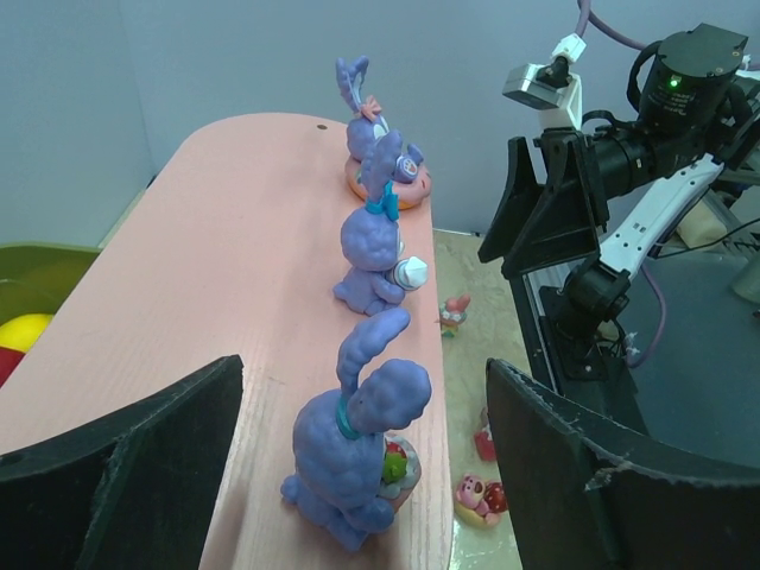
Lateral offset direction of the toy at (412, 183) relative to the TCP: left or right?
With the gripper as reference, the toy at (412, 183) sits to the right.
What forward distance along the gripper's axis separates the fingertips from the toy at (412, 183)?
Along the tool axis, the toy at (412, 183) sits beyond the tool tip by 180 millimeters.
Quick one: lateral offset from the jaws to the purple bunny at (339, 442)?
Measured left/right from the fingertips, the purple bunny at (339, 442) sits 6 millimeters to the left.
